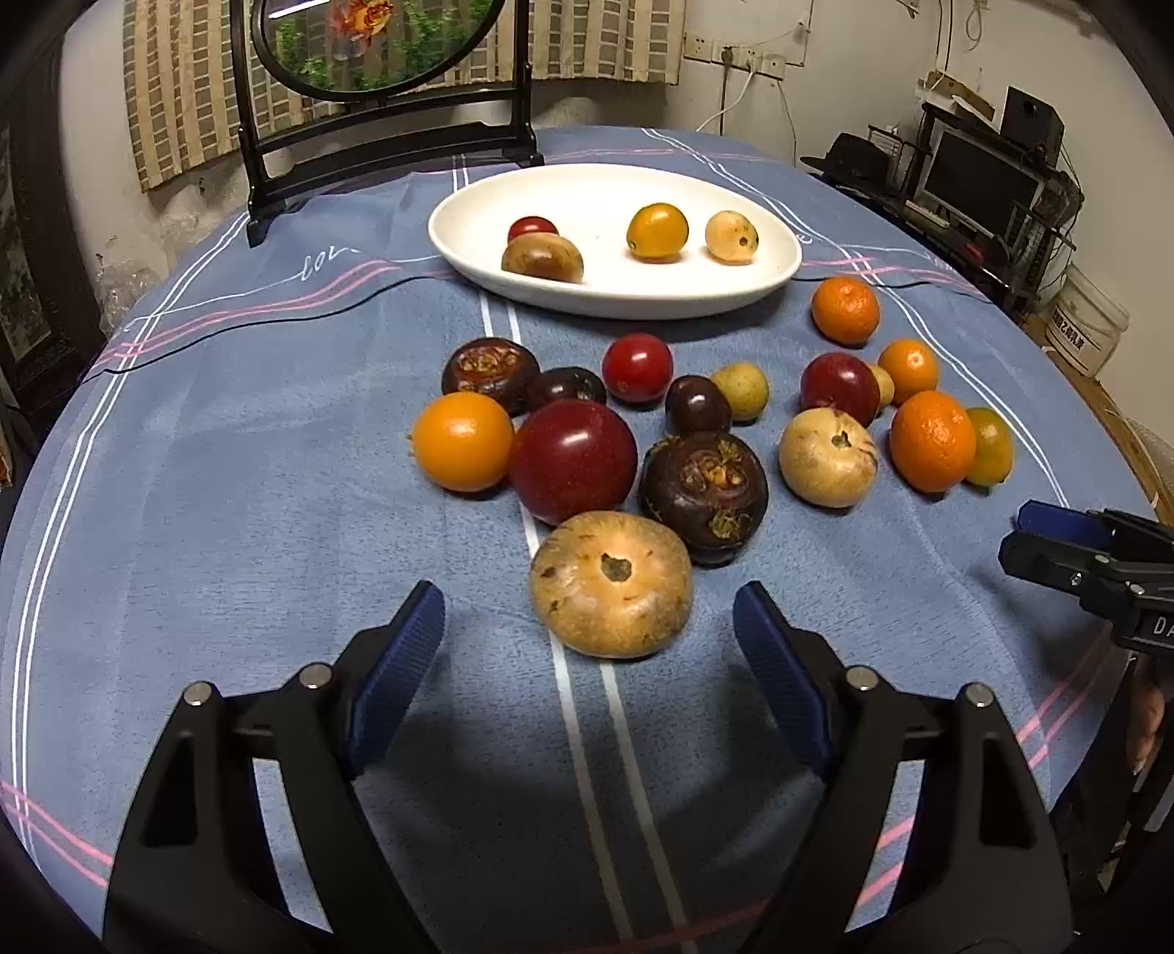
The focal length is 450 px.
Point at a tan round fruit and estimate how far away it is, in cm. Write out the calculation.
Location: (609, 577)
Opposite edges: (530, 584), (692, 584)
Span in pixels = 692 - 530 = 162 px
True span ≈ 4.4 cm
Depth = focal length · true span / span in pixels = 450 · 4.4 / 162 = 12.2 cm
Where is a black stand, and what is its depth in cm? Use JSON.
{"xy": [515, 140], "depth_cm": 45.2}
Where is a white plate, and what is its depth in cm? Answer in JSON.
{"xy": [593, 203], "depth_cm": 33.8}
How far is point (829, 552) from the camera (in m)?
0.148
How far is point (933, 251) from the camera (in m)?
0.782
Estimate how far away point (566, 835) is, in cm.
8.8
